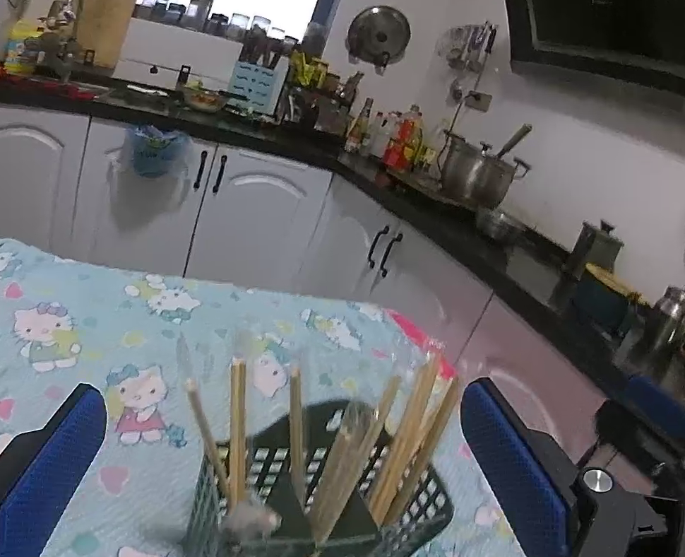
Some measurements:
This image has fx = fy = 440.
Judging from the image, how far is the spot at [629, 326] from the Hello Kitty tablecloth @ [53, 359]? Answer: Approximately 92.2 cm
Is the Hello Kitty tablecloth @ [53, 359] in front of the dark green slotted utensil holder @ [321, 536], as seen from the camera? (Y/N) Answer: N
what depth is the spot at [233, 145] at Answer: Approximately 130.4 cm
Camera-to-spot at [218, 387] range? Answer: Approximately 48.5 cm
